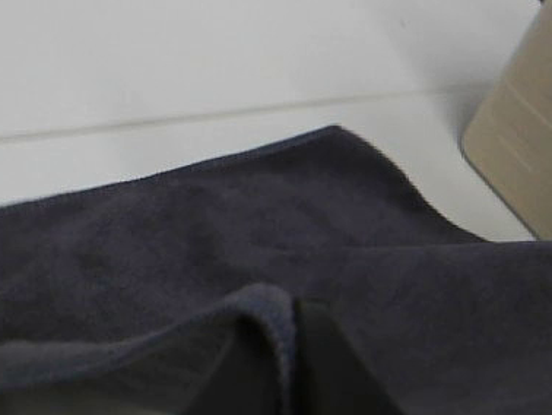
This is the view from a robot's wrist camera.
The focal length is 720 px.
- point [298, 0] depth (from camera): 63.7 cm
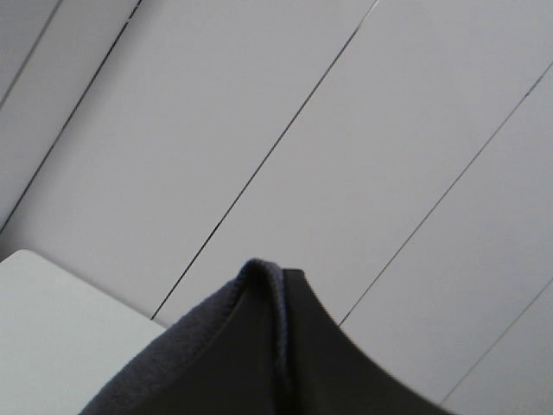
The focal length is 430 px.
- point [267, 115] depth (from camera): 97.5 cm
